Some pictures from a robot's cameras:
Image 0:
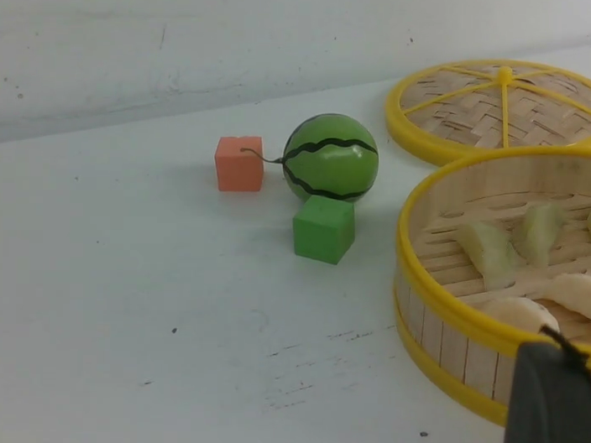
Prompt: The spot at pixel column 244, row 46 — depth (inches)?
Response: About 31 inches

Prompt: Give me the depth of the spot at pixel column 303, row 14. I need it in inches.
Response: About 31 inches

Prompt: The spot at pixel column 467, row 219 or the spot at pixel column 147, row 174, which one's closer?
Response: The spot at pixel column 467, row 219

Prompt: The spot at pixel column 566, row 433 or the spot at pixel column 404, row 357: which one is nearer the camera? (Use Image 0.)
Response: The spot at pixel column 566, row 433

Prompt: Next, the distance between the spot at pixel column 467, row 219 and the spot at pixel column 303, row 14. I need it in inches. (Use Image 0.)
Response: About 14 inches

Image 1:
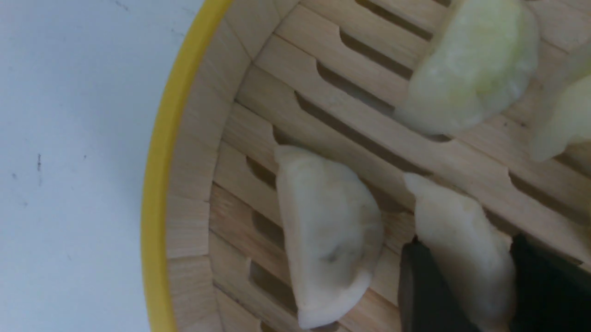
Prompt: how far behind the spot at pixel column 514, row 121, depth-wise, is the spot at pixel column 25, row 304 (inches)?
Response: About 2 inches

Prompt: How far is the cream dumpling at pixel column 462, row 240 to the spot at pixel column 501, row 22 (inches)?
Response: About 3 inches

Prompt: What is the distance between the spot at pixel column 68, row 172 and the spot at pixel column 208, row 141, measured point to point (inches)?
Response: About 4 inches

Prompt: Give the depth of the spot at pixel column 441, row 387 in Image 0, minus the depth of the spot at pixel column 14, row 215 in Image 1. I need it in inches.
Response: 9 inches

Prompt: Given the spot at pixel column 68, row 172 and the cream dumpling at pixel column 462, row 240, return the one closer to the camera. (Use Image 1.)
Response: The cream dumpling at pixel column 462, row 240

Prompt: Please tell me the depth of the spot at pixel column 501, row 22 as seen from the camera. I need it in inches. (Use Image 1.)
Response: About 5 inches

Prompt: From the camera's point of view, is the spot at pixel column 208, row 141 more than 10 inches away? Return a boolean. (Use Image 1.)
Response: False

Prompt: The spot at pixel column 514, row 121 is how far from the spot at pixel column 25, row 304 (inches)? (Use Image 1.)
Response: About 9 inches

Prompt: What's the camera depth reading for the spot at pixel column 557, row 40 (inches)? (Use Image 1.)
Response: About 6 inches

